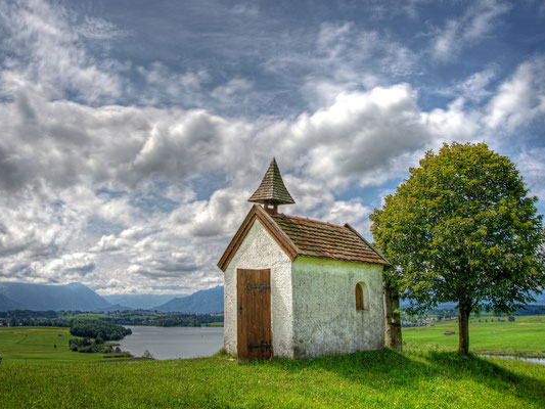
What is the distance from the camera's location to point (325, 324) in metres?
17.2

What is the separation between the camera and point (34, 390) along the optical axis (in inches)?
400

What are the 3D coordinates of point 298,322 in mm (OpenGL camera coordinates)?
(1082, -5008, -16051)

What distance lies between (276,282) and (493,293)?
34.6 ft

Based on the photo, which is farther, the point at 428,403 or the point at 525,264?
the point at 525,264

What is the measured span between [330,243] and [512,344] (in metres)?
75.2

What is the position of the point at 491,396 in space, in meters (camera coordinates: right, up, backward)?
(7.89, -6.93, -13.73)

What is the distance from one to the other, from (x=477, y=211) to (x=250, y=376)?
13.4 m

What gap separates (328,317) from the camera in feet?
56.9

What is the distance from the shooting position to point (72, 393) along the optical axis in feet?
32.7

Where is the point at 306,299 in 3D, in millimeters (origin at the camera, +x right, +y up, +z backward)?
(1471, -4134, -16539)

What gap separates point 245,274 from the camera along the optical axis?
655 inches

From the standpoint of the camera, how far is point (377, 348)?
19.5 m

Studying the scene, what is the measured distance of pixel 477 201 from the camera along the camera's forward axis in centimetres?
1887

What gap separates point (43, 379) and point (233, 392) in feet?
19.0

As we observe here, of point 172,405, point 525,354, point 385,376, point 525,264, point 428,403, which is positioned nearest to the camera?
point 172,405

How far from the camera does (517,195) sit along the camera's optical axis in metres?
18.9

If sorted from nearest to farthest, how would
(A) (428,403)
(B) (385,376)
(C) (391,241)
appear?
(A) (428,403), (B) (385,376), (C) (391,241)

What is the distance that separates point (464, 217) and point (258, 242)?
10.4m

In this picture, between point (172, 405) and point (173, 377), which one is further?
point (173, 377)

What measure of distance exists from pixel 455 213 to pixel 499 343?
7433cm

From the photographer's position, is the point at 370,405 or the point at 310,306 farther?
the point at 310,306

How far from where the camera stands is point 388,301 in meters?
23.0
